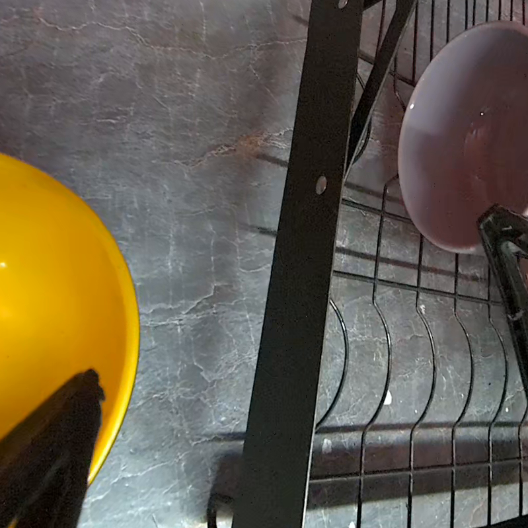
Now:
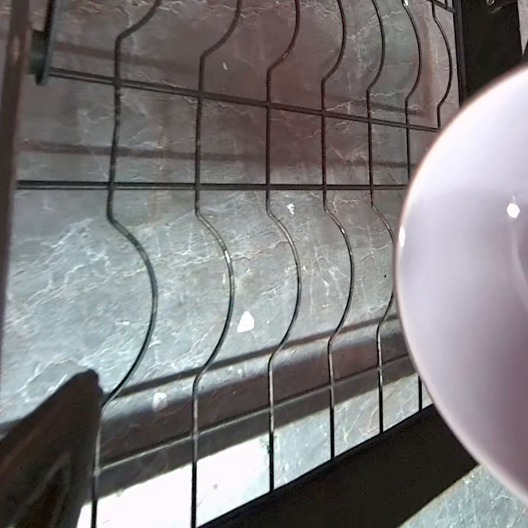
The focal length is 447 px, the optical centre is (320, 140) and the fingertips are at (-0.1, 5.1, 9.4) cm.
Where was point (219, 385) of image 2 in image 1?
[374, 445]
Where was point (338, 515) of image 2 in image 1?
out of view
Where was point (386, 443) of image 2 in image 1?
out of view
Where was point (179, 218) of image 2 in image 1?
[350, 302]
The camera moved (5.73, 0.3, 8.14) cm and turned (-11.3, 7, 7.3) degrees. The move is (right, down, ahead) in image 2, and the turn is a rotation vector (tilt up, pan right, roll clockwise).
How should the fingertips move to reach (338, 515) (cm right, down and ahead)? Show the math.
Same point in image 1: out of view, so can't triangulate
Estimated depth ≈ 20.5 cm
Right of the camera ≈ 0.8 cm
Down from the camera ≈ 16.1 cm
From the fingertips = (right, down, depth) − fingertips = (0.8, 16.1, 20.5) − (-0.1, 5.1, 9.4) = (0.9, 11.0, 11.1) cm
Between the fingers? no
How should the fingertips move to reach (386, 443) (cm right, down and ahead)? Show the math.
Same point in image 1: out of view, so can't triangulate
Estimated depth ≈ 25.9 cm
Right of the camera ≈ 3.8 cm
Down from the camera ≈ 16.4 cm
From the fingertips = (right, down, depth) − fingertips = (3.8, 16.4, 25.9) − (-0.1, 5.1, 9.4) = (3.9, 11.3, 16.5) cm
Between the fingers? no
